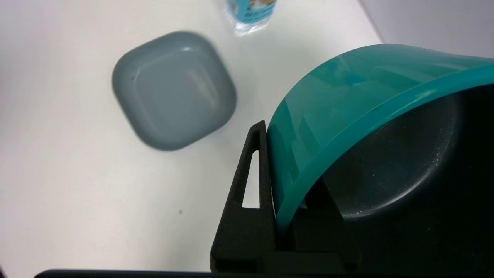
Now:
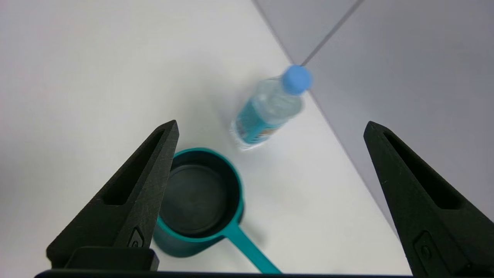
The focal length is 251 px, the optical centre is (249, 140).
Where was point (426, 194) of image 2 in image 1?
on the gripper
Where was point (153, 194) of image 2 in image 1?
on the gripper
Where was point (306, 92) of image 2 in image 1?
out of view
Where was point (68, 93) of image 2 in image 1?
out of view
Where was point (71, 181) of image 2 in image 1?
[60, 71]
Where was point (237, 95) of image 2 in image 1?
out of view
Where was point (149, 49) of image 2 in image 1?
out of view
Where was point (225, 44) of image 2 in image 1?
out of view
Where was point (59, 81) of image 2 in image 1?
out of view
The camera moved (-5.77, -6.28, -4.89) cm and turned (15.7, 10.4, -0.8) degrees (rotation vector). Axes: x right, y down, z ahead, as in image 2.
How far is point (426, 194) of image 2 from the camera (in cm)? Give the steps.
Same point in image 1: it moves with the camera, so can't triangulate
Estimated depth ≈ 7.8 cm
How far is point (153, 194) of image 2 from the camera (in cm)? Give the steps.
Same point in image 1: it moves with the camera, so can't triangulate
Estimated depth ≈ 9.0 cm
